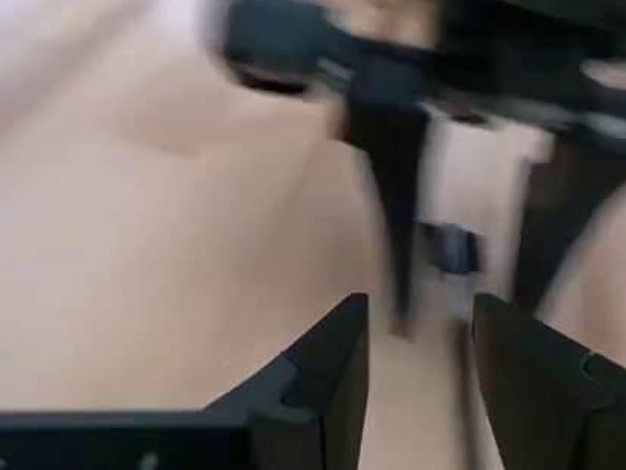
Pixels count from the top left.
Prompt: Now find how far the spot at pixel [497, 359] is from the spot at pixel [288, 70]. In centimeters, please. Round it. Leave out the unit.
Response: 10

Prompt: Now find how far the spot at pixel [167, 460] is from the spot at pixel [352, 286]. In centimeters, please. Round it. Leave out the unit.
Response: 16

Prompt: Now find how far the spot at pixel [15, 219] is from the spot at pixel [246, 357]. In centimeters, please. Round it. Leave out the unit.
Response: 10

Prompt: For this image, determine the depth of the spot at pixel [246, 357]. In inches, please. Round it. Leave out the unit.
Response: 7

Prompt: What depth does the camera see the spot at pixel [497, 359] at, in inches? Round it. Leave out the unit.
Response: 3

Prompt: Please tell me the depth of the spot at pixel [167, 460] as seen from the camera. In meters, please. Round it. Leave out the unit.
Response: 0.04

